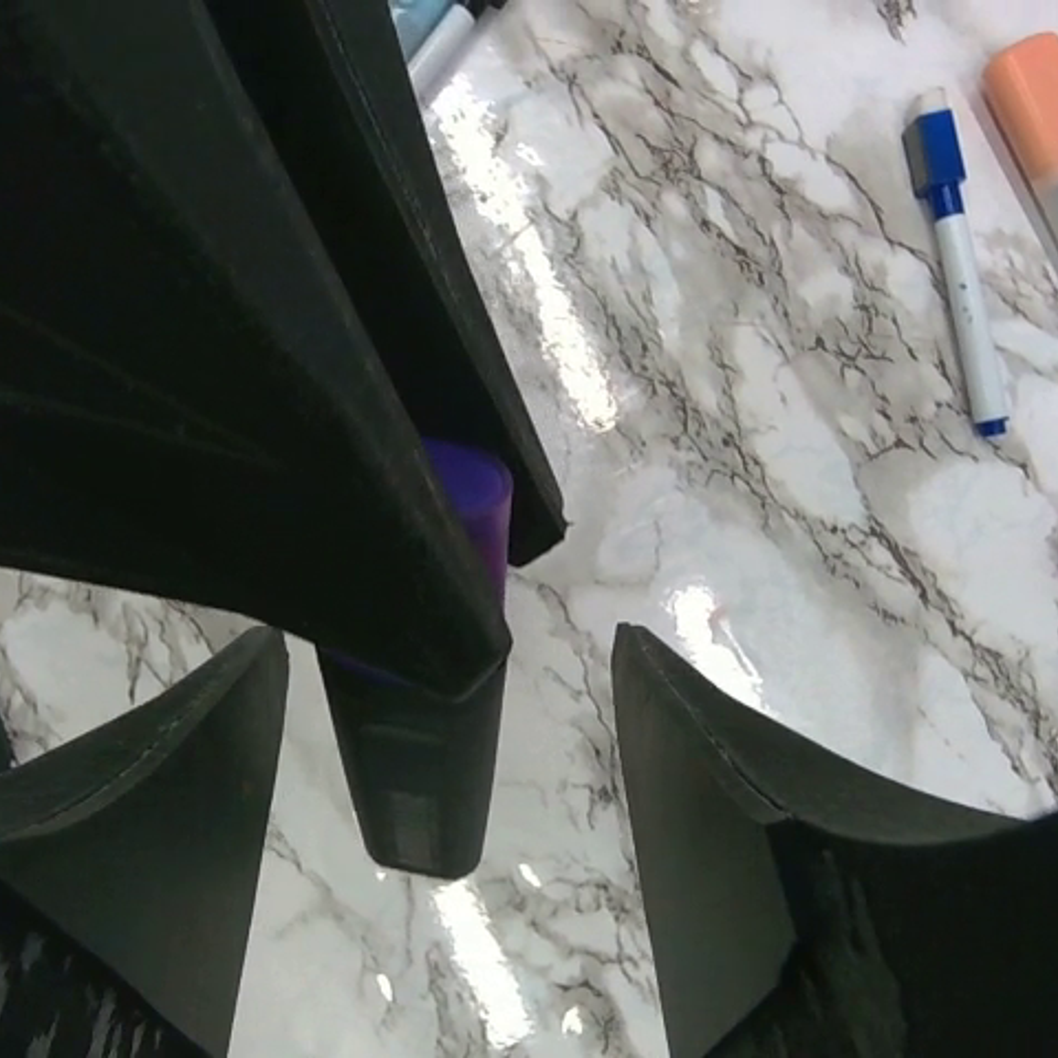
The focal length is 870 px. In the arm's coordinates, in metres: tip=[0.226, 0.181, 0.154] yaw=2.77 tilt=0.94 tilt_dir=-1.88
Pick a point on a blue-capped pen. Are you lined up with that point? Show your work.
Blue-capped pen: pixel (931, 137)
Going straight down, the gripper lands at: (448, 647)
Offset right in the image ≈ 0.139 m
Offset up in the image ≈ 0.152 m
Image right, in the arm's axes = (cos(yaw), sin(yaw)) = (cos(2.77), sin(2.77)) = (-0.932, 0.363)
Image up, in the arm's axes = (-sin(yaw), cos(yaw)) = (-0.363, -0.932)
Move = offset right × image right + offset up × image up = 0.139 × (-0.932, 0.363) + 0.152 × (-0.363, -0.932) = (-0.185, -0.091) m
Goal = tip + move = (0.226, 0.181) + (-0.185, -0.091) = (0.041, 0.090) m
Length of the move = √((-0.185)² + (-0.091)²) = 0.206 m
Lined up (within 0.02 m)? 0.206 ≥ 0.02, so no
